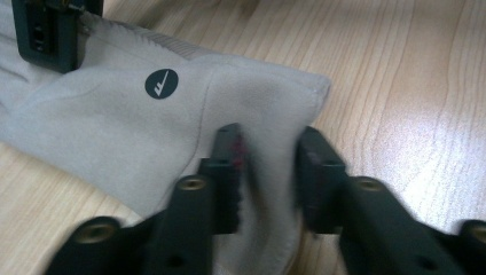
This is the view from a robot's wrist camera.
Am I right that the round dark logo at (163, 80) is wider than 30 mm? Nope
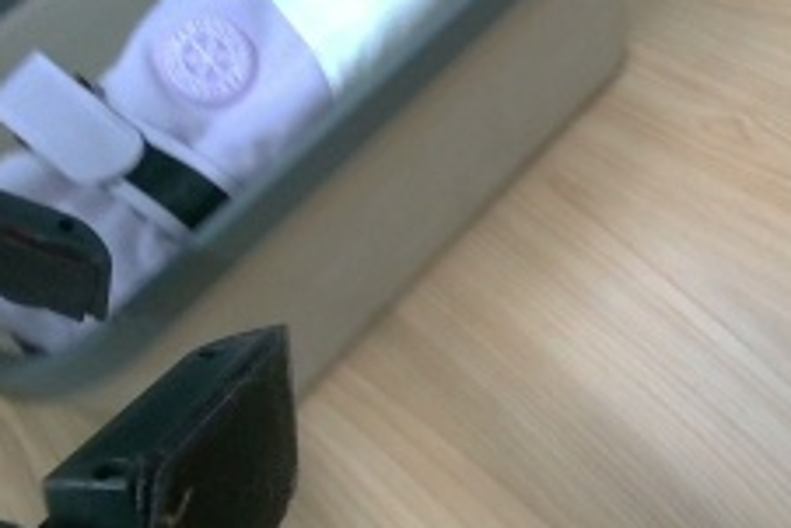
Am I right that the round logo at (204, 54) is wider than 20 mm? Yep
